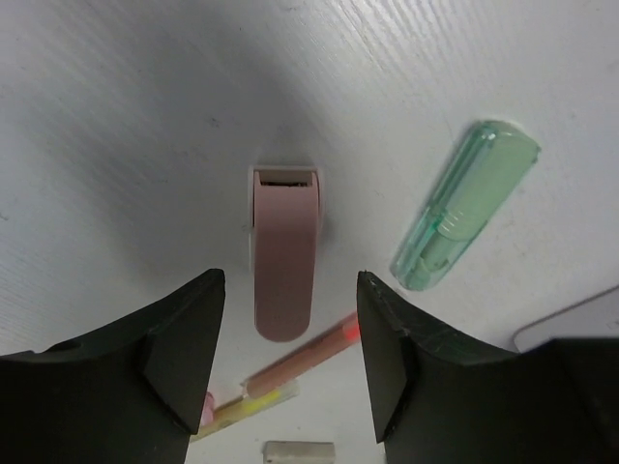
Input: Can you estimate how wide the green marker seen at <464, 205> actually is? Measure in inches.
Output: For the green marker seen at <464, 205>, the width is 1.1 inches.
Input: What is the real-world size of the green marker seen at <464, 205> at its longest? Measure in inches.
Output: At full length, the green marker seen at <464, 205> measures close to 3.3 inches.
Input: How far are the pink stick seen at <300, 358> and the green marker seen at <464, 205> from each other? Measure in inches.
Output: The distance from the pink stick seen at <300, 358> to the green marker seen at <464, 205> is 4.9 inches.
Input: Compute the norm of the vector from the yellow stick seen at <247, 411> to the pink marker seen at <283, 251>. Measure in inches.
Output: The actual distance between the yellow stick seen at <247, 411> and the pink marker seen at <283, 251> is close to 6.2 inches.
